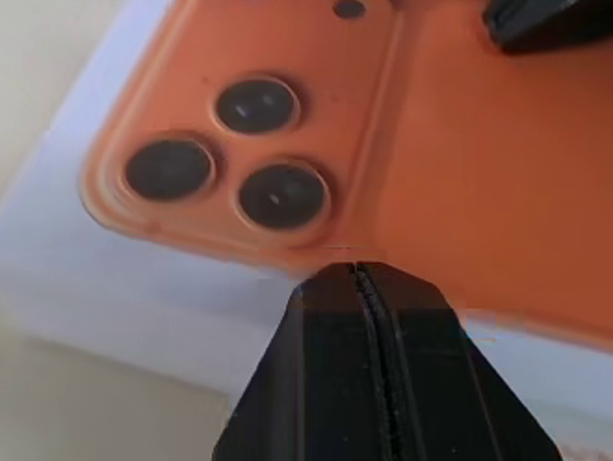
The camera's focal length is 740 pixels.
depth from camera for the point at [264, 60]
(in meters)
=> about 0.129 meters
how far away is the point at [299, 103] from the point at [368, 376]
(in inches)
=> about 2.6 inches
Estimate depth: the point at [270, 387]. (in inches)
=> about 2.8 inches
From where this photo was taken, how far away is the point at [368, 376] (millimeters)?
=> about 68 millimeters
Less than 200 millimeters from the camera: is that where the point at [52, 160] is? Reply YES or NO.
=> YES
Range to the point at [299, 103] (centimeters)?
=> about 12.4 centimeters
